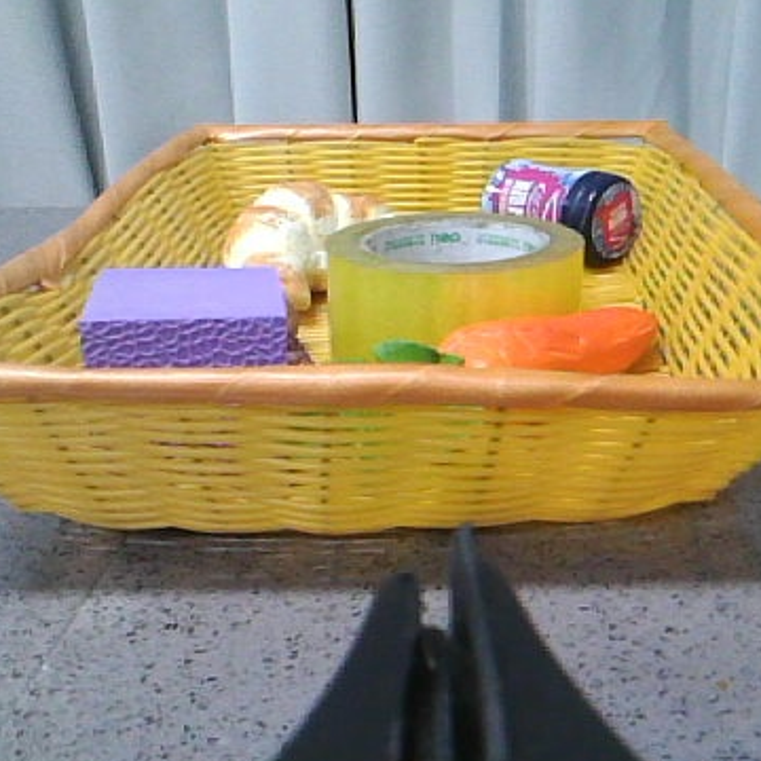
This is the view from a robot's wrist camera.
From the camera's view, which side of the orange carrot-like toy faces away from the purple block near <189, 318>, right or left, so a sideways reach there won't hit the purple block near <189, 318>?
Right
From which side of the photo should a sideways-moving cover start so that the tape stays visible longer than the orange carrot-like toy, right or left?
Right
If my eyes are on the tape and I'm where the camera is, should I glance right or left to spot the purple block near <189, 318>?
Left
